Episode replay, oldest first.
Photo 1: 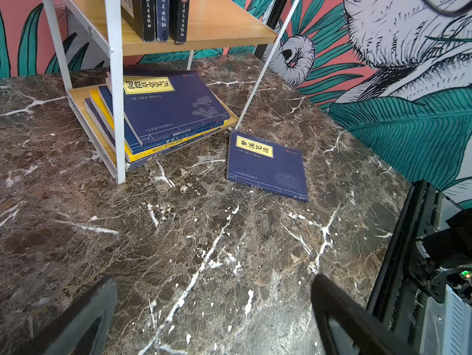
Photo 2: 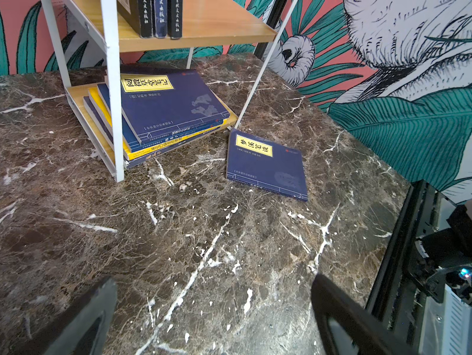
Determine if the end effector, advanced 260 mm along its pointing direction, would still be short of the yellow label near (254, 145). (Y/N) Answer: Y
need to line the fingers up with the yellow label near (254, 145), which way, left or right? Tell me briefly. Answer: Right for the yellow label near (254, 145).
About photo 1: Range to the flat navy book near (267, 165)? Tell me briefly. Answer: Depth: 445 mm.
